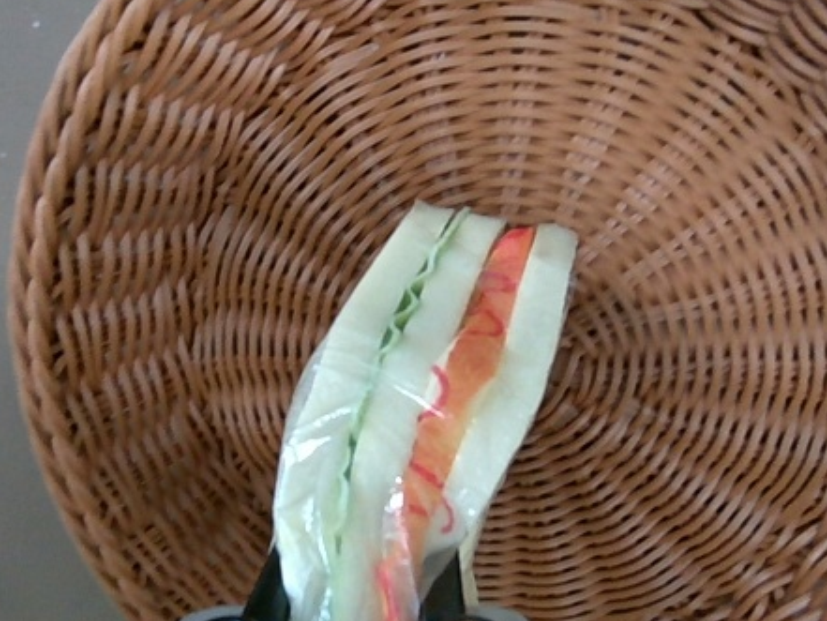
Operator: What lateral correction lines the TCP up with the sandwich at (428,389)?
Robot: From here, 1.3 cm to the right.
